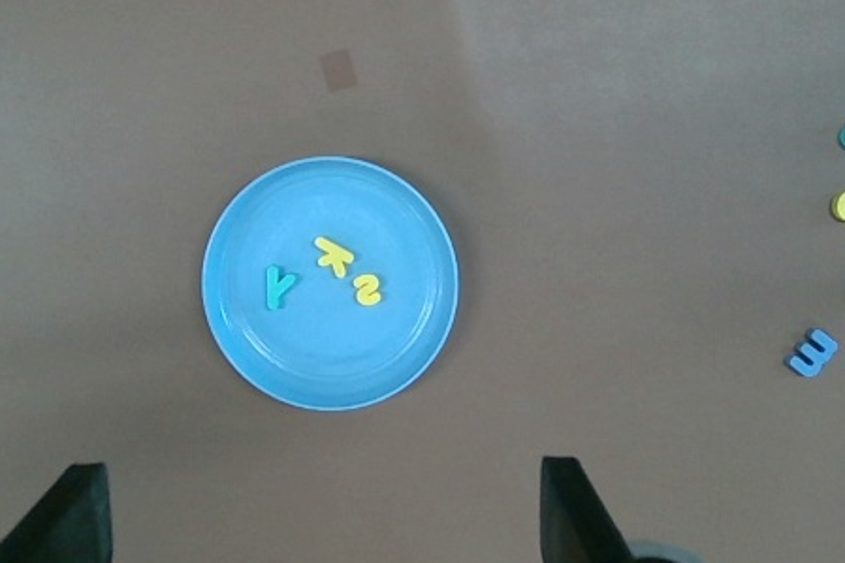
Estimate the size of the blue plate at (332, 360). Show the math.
Real span ≈ 19.9 cm
Opposite edges: (202, 283), (458, 283)
Span in the image = 458 - 202 = 256 px
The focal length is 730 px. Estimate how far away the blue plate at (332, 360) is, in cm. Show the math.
Distance = focal length · real span / span in the image = 730 · 19.9 / 256 = 56.7 cm
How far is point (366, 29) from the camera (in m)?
0.576
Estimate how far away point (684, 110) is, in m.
0.574
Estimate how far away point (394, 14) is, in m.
0.575
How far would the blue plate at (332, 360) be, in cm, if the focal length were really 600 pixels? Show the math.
Distance = focal length · real span / span in the image = 600 · 19.9 / 256 = 46.6 cm
